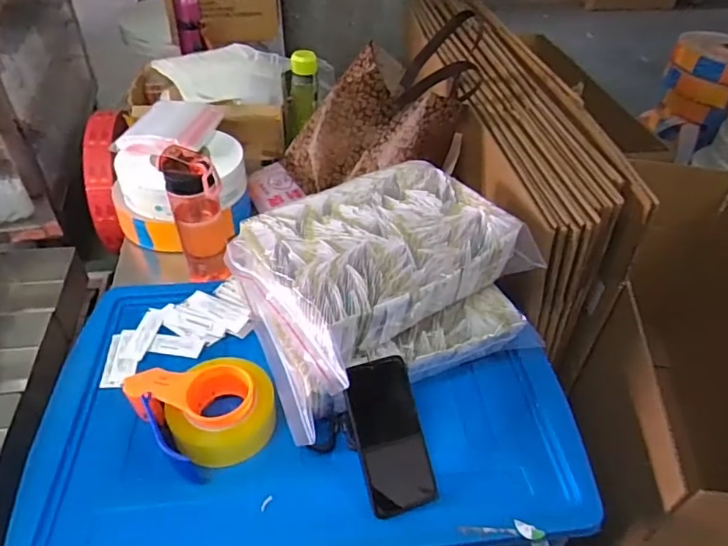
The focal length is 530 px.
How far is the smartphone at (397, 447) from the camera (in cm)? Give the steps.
Edges: (369, 361), (408, 511)
True span across the line of sight: about 17.4 cm
Span in the image = sqrt((408 - 369)^2 + (511 - 361)^2) = 155 px
Distance = focal length * true span / span in the image = 530 * 17.4 / 155 = 59.5 cm
